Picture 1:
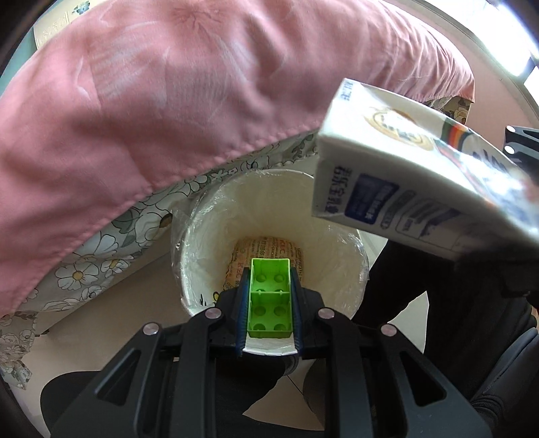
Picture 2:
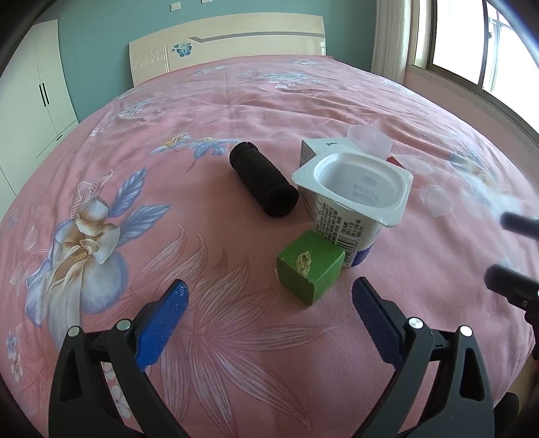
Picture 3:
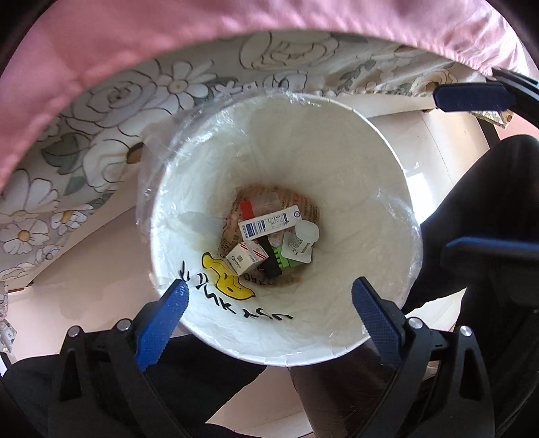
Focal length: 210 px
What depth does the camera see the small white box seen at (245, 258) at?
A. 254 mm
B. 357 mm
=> B. 357 mm
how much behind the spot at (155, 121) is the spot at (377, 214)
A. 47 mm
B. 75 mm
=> B. 75 mm
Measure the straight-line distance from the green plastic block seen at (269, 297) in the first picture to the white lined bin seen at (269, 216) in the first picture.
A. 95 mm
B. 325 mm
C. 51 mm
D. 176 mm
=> B. 325 mm
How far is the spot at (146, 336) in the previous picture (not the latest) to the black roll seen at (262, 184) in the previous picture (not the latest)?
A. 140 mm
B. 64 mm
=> A. 140 mm
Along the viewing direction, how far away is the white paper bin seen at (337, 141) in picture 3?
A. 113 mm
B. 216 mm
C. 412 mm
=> B. 216 mm
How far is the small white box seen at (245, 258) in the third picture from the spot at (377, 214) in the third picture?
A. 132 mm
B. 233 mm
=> B. 233 mm
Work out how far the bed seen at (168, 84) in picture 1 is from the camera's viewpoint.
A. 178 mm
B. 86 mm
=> B. 86 mm
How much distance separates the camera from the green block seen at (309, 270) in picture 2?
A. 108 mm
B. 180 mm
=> A. 108 mm
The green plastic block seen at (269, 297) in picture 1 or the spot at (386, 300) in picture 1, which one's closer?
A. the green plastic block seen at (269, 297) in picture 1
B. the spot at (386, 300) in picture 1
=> A. the green plastic block seen at (269, 297) in picture 1
